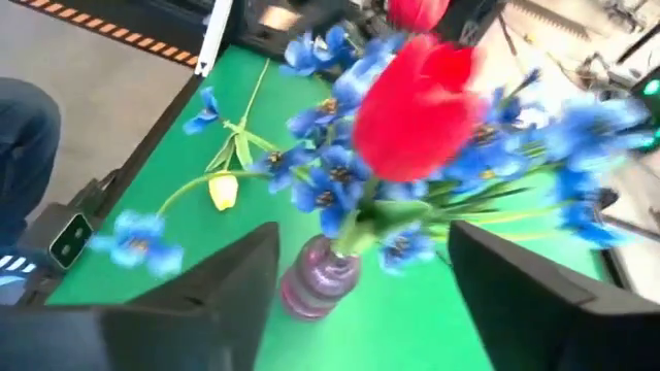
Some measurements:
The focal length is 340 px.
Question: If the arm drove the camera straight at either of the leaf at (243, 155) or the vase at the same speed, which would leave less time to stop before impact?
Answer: The vase.

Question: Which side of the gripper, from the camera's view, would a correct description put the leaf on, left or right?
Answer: Left.

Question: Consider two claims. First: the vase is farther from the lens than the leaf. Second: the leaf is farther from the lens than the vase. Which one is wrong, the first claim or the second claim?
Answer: The first claim.

